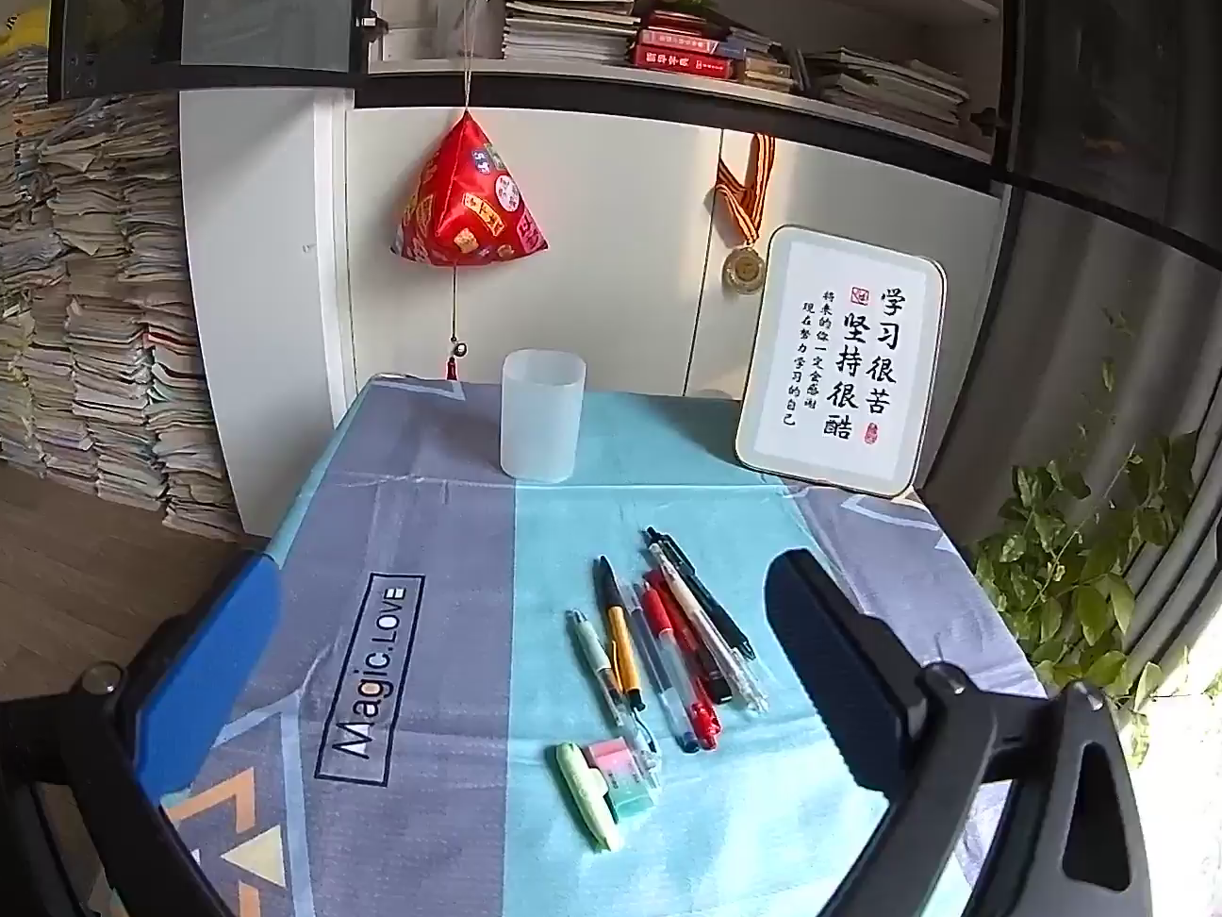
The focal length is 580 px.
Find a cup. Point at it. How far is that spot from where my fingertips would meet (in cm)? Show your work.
Where the fingertips would meet: at (530, 540), depth ~ 13.1 cm
Cup: at (543, 416), depth ~ 46.7 cm
Ahead = object depth - fingertip depth = 46.7 - 13.1 = 33.6 cm
Right of the fingertips ~ 1.0 cm
Down from the fingertips ~ -1.3 cm
Distance = sqrt(ahead**2 + right**2 + down**2) = sqrt(33.6**2 + 1.0**2 + (-1.3)**2) = 33.6 cm
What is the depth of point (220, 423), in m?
0.89
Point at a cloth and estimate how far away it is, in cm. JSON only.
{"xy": [435, 859], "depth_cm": 20.6}
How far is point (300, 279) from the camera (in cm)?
76.6
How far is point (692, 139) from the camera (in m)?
0.71
